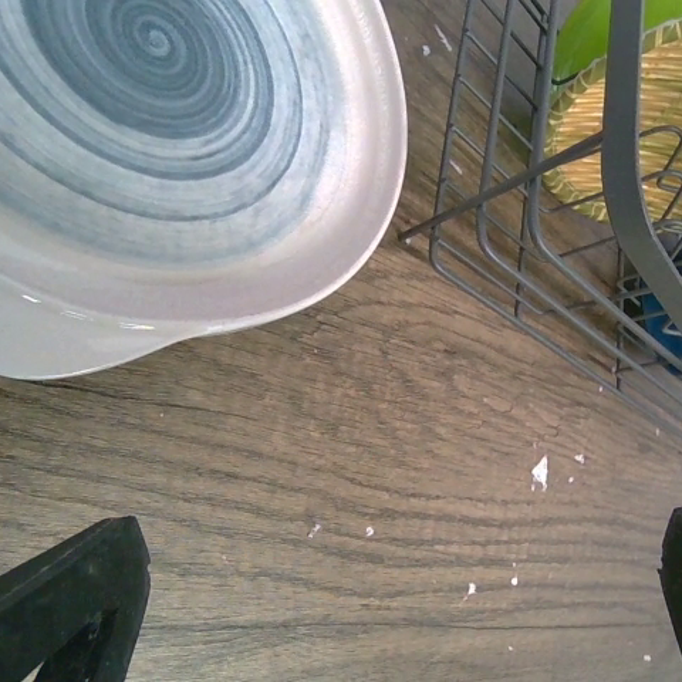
- The rack at column 570, row 277 stays where it is. Does the white spiral dish at column 169, row 171 need to be moved left or right to reach it?
(A) left (B) right
- B
- Picture the gripper moving 7 centimetres forward the way it points: would its fingertips end up past the white spiral dish at column 169, row 171?
(A) No (B) Yes
- A
- With respect to the picture, does the rack at column 570, row 277 head down or up to reach the white spiral dish at column 169, row 171?
(A) up (B) down
- A
